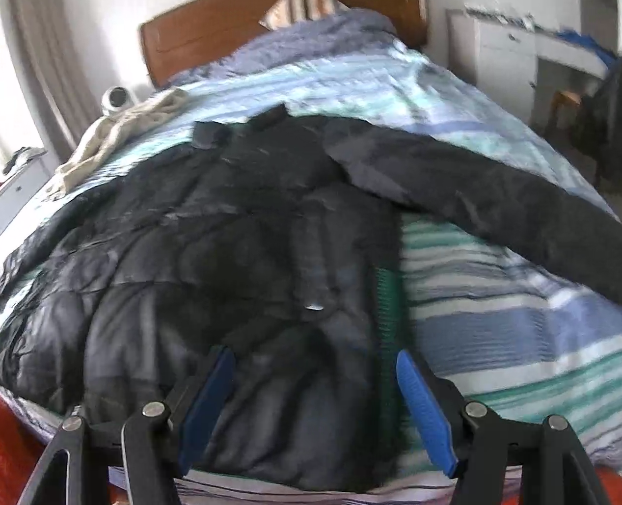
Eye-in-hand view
<question>What distance is the large black padded jacket at (x=241, y=242) from the camera at? Use a full sentence.</question>
<answer>The photo places the large black padded jacket at (x=241, y=242) at a depth of 26.4 cm.</answer>
<question>depth from camera for the surface at (x=386, y=447)
Use a full sentence.</question>
<answer>The distance between the lens and the surface at (x=386, y=447) is 12.4 cm.</answer>
<question>How far are the striped bed at (x=540, y=321) and the large black padded jacket at (x=241, y=242) from each other? Use a full sentence.</question>
<answer>The distance of the striped bed at (x=540, y=321) from the large black padded jacket at (x=241, y=242) is about 26.7 cm.</answer>
<question>So how far away from us is the beige garment at (x=123, y=134) in this picture? Use a full sentence.</question>
<answer>Measured from the camera, the beige garment at (x=123, y=134) is 77.8 cm away.</answer>
<question>How far from the camera would you say the striped bed at (x=540, y=321) is? Use a full sentence.</question>
<answer>Along the camera's viewing axis, the striped bed at (x=540, y=321) is 18.8 cm out.</answer>
<question>Depth comparison between the surface at (x=223, y=371) and the surface at (x=388, y=54): which is farther? Use a full sentence.</question>
<answer>For the surface at (x=223, y=371) versus the surface at (x=388, y=54), the deeper object is the surface at (x=388, y=54).</answer>
